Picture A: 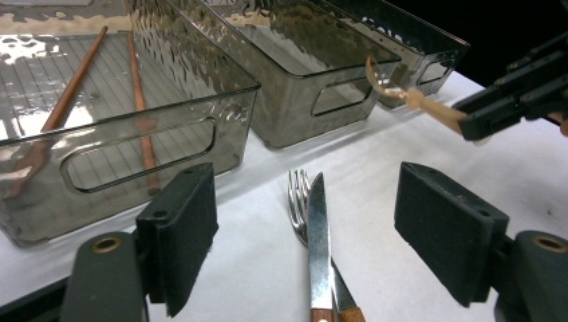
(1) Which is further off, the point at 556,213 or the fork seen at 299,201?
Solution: point at 556,213
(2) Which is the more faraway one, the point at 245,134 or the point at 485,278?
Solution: point at 245,134
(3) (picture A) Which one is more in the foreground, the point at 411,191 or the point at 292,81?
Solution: point at 411,191
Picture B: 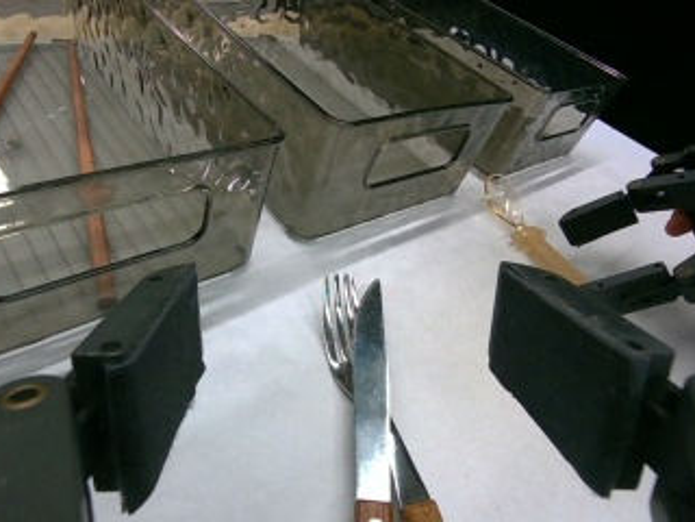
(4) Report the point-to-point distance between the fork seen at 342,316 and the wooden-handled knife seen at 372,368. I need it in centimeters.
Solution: 3.3
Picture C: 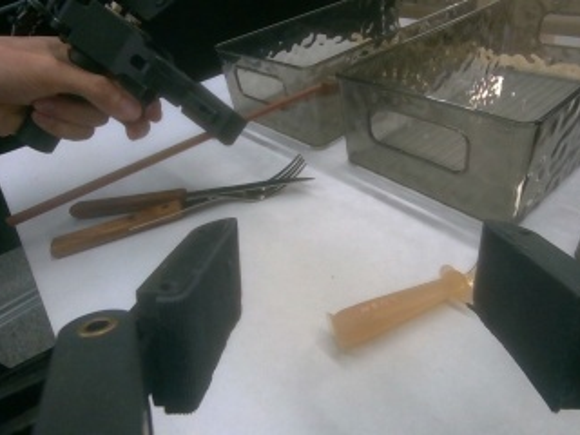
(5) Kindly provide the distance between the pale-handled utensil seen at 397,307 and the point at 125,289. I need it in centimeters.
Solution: 17.7
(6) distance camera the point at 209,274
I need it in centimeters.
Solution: 7.8
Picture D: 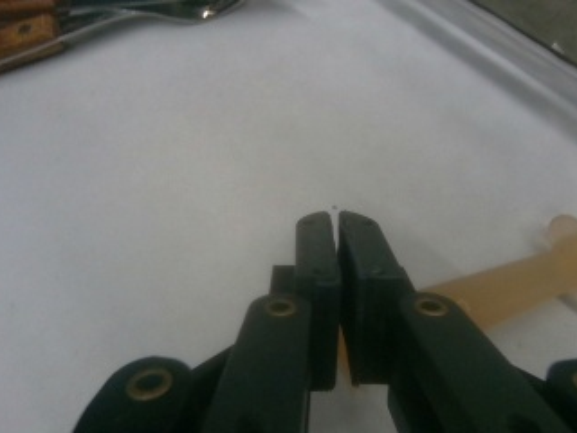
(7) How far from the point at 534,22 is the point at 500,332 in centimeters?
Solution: 10.9
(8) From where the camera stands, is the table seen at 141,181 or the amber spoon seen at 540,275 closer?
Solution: amber spoon
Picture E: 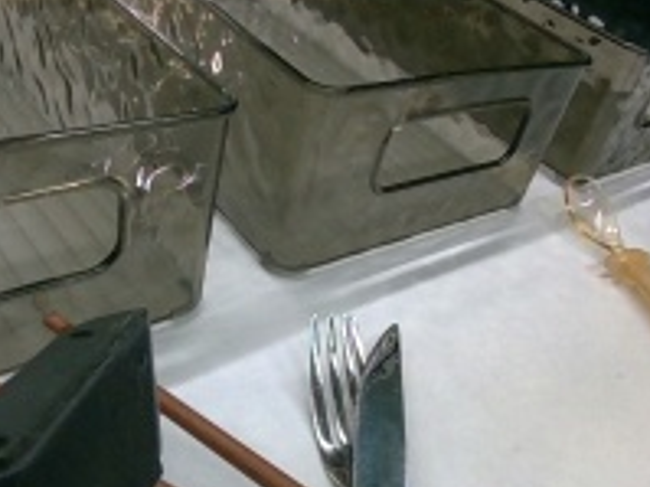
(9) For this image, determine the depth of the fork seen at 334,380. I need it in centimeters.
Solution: 22.3
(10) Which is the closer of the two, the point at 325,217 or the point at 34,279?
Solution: point at 34,279
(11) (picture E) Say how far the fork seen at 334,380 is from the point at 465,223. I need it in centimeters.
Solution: 12.9
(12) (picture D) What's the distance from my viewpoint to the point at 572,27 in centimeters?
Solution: 12.6
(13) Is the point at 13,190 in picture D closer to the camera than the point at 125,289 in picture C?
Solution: Yes.
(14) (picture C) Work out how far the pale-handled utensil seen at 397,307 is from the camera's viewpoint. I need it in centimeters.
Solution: 19.9
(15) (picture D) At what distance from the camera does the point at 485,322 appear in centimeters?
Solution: 10.0
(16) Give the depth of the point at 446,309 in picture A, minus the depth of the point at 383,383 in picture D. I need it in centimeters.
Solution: 12.0
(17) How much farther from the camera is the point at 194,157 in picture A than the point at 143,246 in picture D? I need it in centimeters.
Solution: 6.2
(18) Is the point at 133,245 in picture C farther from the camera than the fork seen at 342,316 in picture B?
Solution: Yes.
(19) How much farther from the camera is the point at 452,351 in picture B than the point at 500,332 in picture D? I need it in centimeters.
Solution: 13.5
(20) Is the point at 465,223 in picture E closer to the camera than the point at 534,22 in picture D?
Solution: No.
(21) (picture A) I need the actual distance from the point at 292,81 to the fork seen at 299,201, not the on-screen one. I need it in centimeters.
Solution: 9.1
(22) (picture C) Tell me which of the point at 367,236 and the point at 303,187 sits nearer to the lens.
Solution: point at 367,236
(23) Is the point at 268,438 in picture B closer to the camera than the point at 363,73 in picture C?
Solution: Yes.
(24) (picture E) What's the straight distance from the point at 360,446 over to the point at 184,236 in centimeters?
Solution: 8.1
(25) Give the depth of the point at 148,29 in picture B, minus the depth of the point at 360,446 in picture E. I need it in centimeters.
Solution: 4.9
